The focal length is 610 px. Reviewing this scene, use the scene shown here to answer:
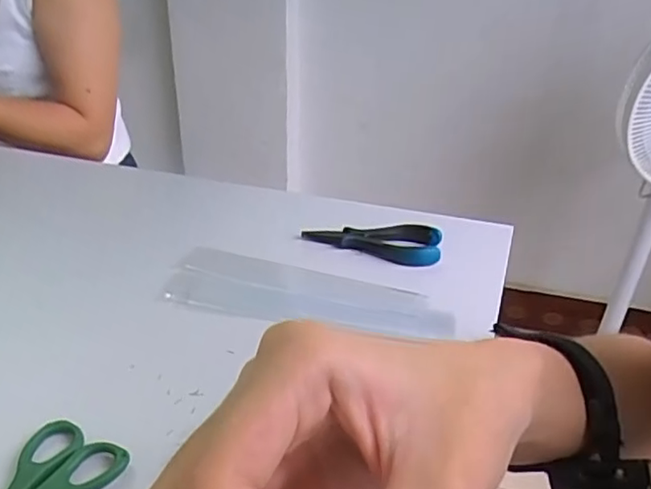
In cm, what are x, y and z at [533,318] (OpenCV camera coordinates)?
(60.0, 21.9, 178.6)

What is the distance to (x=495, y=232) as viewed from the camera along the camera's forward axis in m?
0.602

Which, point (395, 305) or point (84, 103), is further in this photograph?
point (84, 103)

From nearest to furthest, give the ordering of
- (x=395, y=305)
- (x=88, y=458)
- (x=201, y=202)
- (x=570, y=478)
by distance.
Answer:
(x=570, y=478) < (x=88, y=458) < (x=395, y=305) < (x=201, y=202)

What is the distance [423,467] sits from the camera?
14.4 cm

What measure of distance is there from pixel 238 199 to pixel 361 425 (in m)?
0.542

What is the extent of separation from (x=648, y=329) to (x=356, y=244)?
137.9 cm

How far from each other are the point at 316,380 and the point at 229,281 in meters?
0.356

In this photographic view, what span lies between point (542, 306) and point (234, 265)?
4.799 ft

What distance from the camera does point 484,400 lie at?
164mm

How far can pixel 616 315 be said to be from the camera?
1.234 metres

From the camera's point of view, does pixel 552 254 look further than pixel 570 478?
Yes

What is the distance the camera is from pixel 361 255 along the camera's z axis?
0.541 meters

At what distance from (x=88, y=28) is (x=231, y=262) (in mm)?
571

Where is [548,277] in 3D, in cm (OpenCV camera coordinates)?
(63.5, 10.0, 177.3)

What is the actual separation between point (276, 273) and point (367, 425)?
360mm

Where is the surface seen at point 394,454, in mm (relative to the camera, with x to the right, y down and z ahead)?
(17, 52, 147)

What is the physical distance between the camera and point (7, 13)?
34.92 inches

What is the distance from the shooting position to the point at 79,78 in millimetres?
902

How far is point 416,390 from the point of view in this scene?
159mm

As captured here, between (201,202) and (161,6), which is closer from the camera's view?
(201,202)

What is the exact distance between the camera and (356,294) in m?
0.479

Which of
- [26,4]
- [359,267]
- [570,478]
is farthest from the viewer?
[26,4]
